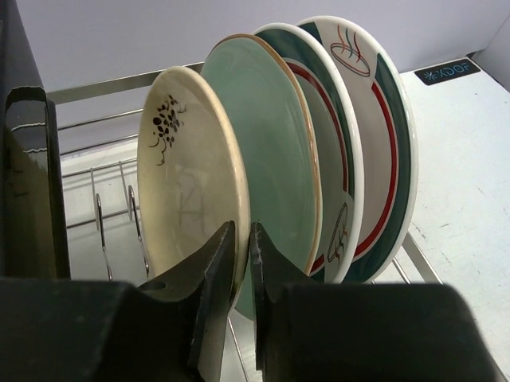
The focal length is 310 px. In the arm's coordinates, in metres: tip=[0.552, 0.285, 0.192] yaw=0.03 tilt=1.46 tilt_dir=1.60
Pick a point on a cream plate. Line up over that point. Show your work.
Cream plate: at (367, 69)
Spot straight below the gripper: (242, 230)
Gap right in the image ~ 0.071 m
Gap up in the image ~ 0.095 m
Image right, in the arm's axes = (cos(yaw), sin(yaw)) = (cos(0.03), sin(0.03)) = (1.000, 0.030)
Image up, in the arm's axes = (-sin(yaw), cos(yaw)) = (-0.030, 1.000)
Move = gap right * image right + gap up * image up = 0.071 * (1.000, 0.030) + 0.095 * (-0.030, 1.000) = (0.068, 0.097) m
New position = tip + move = (0.552, 0.285) + (0.068, 0.097) = (0.620, 0.382) m
Length of the move = sqrt(0.068**2 + 0.097**2) = 0.118 m
Lined up before moving (within 0.02 m)? 0.118 >= 0.02, so no
